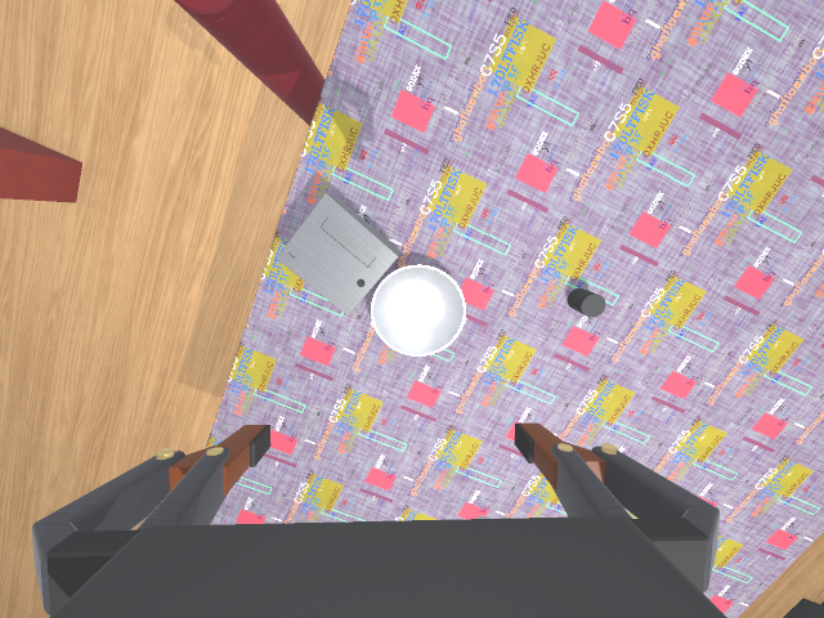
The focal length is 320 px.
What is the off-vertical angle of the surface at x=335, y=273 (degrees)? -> 90
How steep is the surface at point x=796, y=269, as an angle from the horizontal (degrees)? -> 0
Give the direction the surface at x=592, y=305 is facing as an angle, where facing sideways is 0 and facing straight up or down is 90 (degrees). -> 90
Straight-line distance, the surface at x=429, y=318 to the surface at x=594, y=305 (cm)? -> 21
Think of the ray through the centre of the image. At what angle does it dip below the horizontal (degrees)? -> 75
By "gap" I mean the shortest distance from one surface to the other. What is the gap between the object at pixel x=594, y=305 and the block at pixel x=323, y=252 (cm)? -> 23
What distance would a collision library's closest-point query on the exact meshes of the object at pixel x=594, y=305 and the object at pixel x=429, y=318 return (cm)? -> 14
